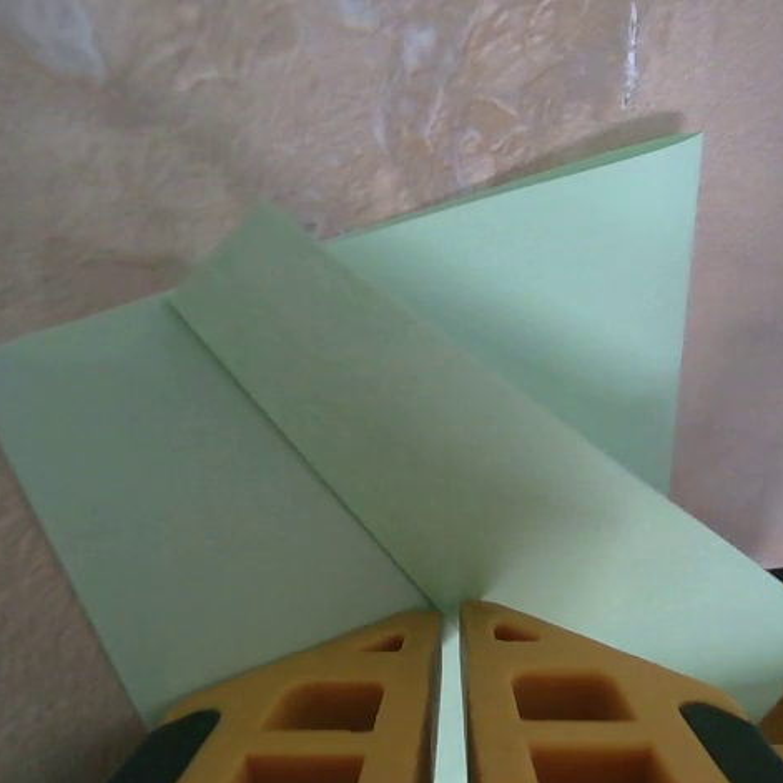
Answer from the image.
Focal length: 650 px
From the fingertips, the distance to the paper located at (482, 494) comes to 2.7 cm.
